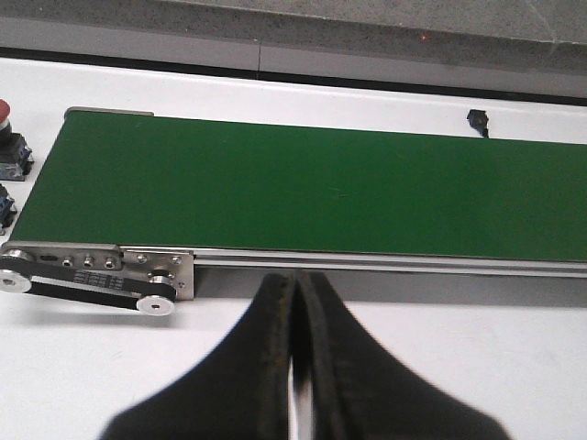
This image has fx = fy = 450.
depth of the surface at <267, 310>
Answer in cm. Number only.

9.6

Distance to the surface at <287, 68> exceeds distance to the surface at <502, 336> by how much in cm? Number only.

20.7

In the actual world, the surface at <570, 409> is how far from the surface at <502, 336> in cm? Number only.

6.9

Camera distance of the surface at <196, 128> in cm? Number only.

41.7

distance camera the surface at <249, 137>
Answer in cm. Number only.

41.7

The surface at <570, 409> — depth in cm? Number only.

35.3

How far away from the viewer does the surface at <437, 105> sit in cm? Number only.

61.0

